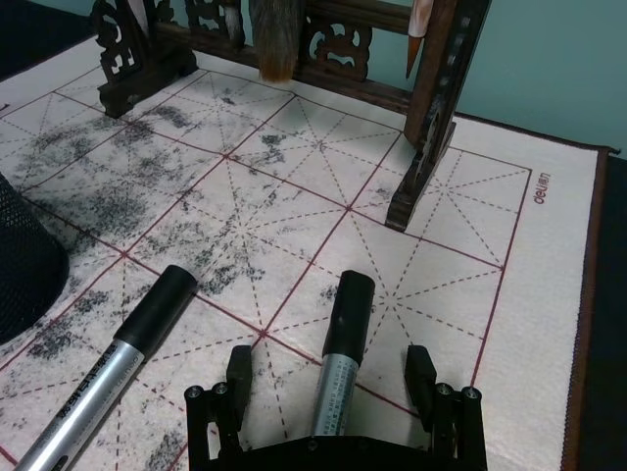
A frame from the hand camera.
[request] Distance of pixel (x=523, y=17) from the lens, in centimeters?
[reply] 27.0 cm
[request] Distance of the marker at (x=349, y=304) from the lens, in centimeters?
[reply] 18.6 cm
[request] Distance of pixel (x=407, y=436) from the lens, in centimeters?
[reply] 16.7 cm
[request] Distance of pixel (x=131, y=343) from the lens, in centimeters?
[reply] 17.9 cm
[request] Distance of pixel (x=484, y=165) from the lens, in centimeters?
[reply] 28.1 cm
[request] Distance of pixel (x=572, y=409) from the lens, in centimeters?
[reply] 17.3 cm
